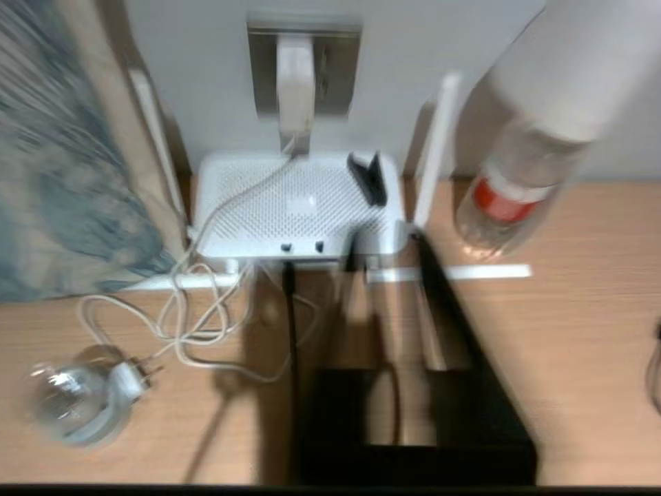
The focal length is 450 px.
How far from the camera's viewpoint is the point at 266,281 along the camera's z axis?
421mm

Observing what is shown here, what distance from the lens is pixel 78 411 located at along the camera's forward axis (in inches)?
12.91

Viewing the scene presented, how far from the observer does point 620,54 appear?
10.03 inches

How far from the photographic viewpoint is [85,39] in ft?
0.732

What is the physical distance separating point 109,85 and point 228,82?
160 mm

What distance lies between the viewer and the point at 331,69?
38.8 centimetres

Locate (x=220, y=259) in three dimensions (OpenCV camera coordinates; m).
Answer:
(-0.099, 0.010, 0.408)

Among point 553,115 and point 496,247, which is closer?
point 553,115

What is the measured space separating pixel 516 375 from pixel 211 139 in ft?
1.216

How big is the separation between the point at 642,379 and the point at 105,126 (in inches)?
19.13

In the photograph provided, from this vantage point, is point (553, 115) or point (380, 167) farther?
point (380, 167)

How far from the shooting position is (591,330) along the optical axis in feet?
1.384

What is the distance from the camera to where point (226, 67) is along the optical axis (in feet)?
1.256

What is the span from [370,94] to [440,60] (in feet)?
0.224

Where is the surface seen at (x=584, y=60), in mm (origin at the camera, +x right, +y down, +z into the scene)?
(156, -115, 266)

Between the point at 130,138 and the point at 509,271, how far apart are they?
0.360m

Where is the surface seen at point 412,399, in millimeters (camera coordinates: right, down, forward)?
(69, 127, 372)

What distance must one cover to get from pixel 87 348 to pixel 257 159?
0.767 feet

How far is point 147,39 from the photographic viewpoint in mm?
359

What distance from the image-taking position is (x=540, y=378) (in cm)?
39.9
